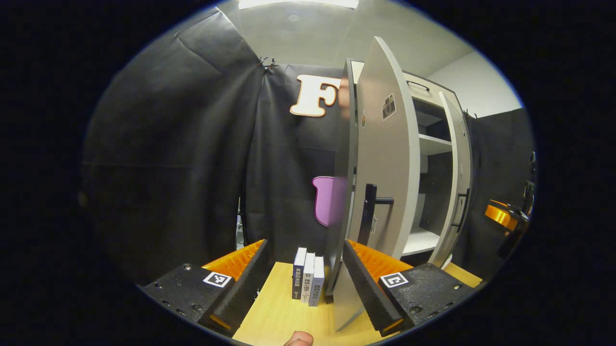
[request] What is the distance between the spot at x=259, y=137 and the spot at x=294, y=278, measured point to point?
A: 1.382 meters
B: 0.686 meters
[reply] B
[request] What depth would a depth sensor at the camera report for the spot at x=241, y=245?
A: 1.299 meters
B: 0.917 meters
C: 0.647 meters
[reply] C
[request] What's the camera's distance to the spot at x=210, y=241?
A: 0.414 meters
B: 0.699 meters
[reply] A
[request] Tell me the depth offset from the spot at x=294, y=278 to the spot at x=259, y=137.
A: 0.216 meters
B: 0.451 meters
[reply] A
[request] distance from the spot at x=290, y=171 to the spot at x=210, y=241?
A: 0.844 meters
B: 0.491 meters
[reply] B
